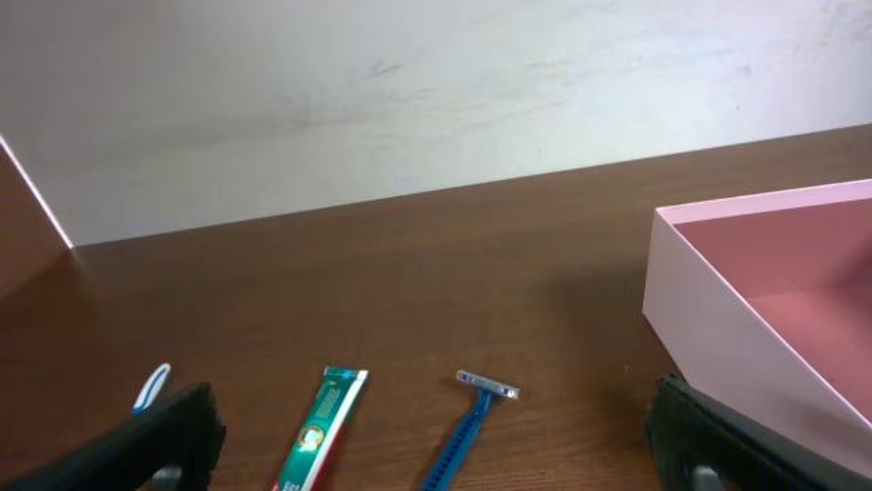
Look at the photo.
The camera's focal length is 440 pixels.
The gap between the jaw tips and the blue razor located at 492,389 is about 21.2cm.
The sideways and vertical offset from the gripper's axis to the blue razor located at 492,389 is 3.8cm to the right and 14.3cm down.
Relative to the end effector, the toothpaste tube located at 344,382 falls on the left.
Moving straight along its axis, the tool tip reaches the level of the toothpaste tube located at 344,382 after 17.6cm.
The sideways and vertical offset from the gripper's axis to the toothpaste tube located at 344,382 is 6.7cm to the left and 16.0cm down.
